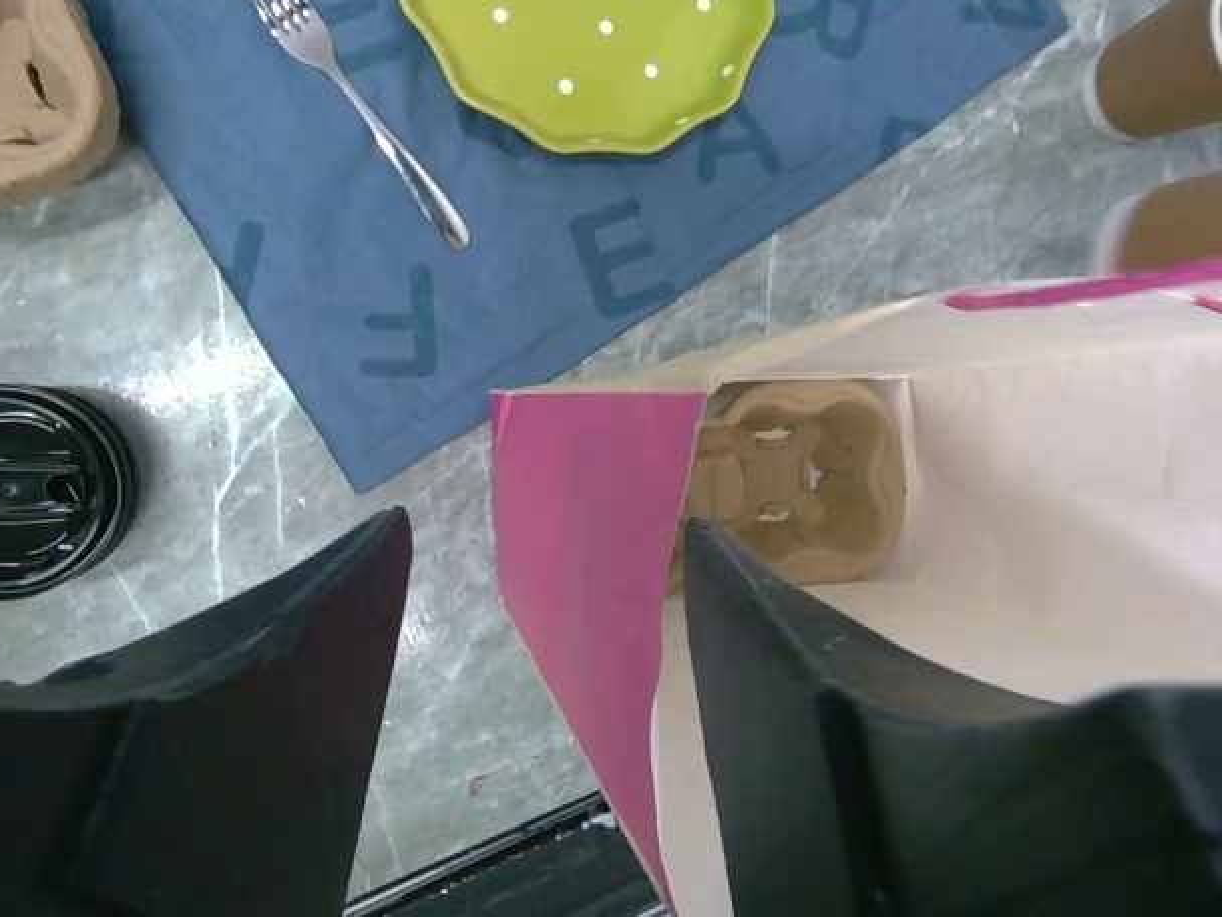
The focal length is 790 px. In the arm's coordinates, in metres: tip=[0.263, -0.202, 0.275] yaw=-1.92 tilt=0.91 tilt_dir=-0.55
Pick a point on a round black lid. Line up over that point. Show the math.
Round black lid: at (37, 475)
Where the gripper would land: (437, 475)
Gap right in the image ~ -0.171 m
Gap up in the image ~ 0.000 m
Image right, in the arm's axes = (cos(yaw), sin(yaw)) = (cos(-1.92), sin(-1.92)) = (-0.342, -0.940)
Image up, in the arm's axes = (-sin(yaw), cos(yaw)) = (0.940, -0.342)
Move = gap right * image right + gap up * image up = -0.171 * (-0.342, -0.940) + 0.000 * (0.940, -0.342) = (0.058, 0.161) m
Goal = tip + move = (0.263, -0.202) + (0.058, 0.161) = (0.321, -0.041) m
Distance to move = sqrt(0.058**2 + 0.161**2) = 0.171 m
Lined up to begin with (within 0.02 m)? 0.171 >= 0.02, so no
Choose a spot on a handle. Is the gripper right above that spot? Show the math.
Handle: at (433, 204)
Where the gripper would land: (437, 475)
Gap right in the image ~ -0.005 m
Gap up in the image ~ 0.137 m
Image right, in the arm's axes = (cos(yaw), sin(yaw)) = (cos(-1.92), sin(-1.92)) = (-0.342, -0.940)
Image up, in the arm's axes = (-sin(yaw), cos(yaw)) = (0.940, -0.342)
Move = gap right * image right + gap up * image up = -0.005 * (-0.342, -0.940) + 0.137 * (0.940, -0.342) = (0.130, -0.042) m
Goal = tip + move = (0.263, -0.202) + (0.130, -0.042) = (0.393, -0.244) m
Distance to move = sqrt(0.130**2 + (-0.042)**2) = 0.137 m
Lined up (within 0.02 m)? 0.137 >= 0.02, so no
